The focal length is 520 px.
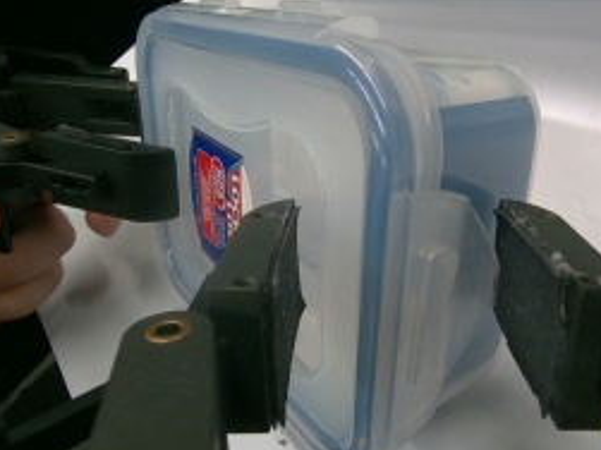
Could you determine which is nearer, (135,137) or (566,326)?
(566,326)

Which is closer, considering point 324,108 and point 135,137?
point 324,108

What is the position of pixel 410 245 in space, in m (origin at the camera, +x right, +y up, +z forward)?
(0.018, -0.003, 0.085)

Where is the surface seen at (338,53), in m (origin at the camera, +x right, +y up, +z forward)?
(0.007, 0.028, 0.086)

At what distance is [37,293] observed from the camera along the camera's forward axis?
0.747 ft

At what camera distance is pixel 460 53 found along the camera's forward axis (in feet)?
0.749

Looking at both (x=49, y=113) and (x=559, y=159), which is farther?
(x=49, y=113)

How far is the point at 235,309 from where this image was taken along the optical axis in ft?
0.228

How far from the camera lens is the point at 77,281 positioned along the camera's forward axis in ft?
1.041

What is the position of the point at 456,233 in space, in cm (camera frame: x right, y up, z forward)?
(2.8, -0.1, 9.0)

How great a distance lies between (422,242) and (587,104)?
0.124 m

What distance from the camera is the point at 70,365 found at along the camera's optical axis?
0.885ft

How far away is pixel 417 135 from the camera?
0.081m

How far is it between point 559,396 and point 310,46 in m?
0.070

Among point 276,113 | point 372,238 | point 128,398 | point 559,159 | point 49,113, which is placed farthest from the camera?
point 49,113

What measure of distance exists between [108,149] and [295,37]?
0.075 meters

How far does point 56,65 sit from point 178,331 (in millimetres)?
190

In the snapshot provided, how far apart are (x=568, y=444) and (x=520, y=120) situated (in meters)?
0.079

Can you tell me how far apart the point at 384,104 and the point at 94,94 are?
154mm

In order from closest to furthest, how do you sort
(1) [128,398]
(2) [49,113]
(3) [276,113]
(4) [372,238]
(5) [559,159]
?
1. (1) [128,398]
2. (4) [372,238]
3. (3) [276,113]
4. (5) [559,159]
5. (2) [49,113]

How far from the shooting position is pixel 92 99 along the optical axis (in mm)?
204

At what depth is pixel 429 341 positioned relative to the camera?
3.64 inches

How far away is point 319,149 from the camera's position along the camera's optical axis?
0.096 metres
